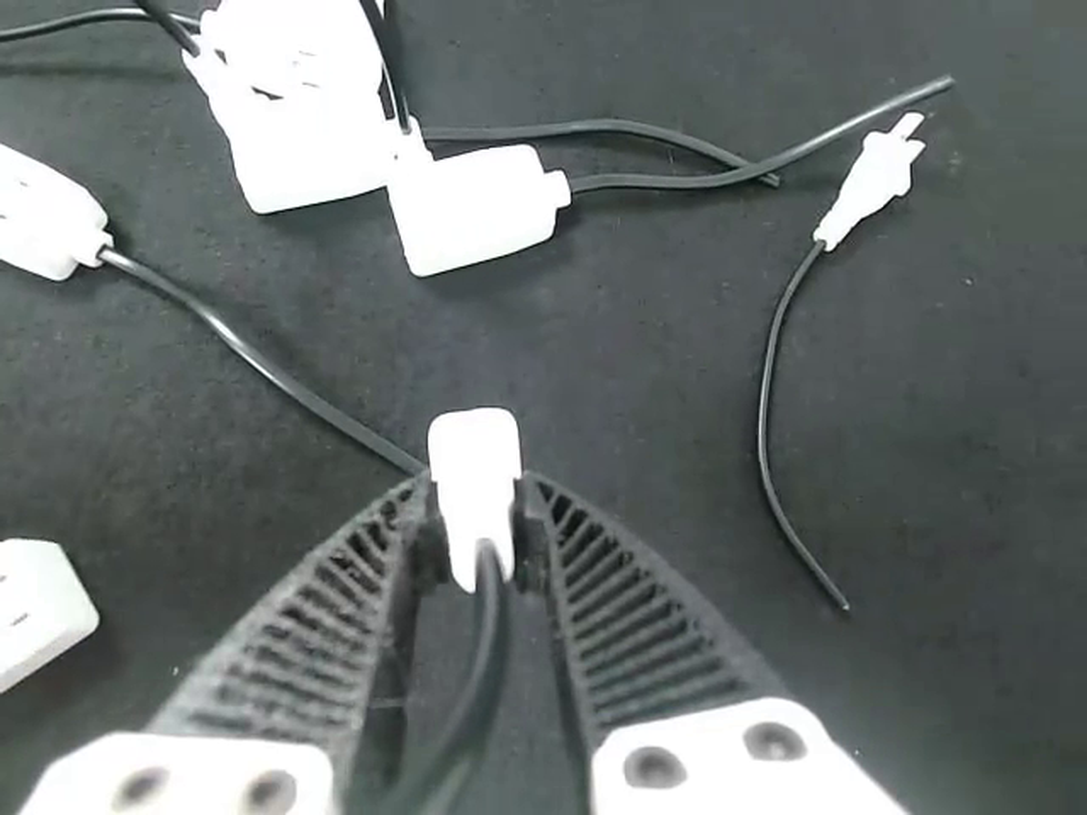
Q: Give me a length estimate for the white outlet socket. Answer in m. Answer in JSON.
A: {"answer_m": 0.057}
Q: Farther one, the white two-prong plug seen at (473, 464) or the loose plug seen at (870, 179)? Answer in JSON.
A: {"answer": "loose plug"}
Q: More than 0.063m wide: is that true of the white outlet socket? Answer in JSON.
A: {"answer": false}
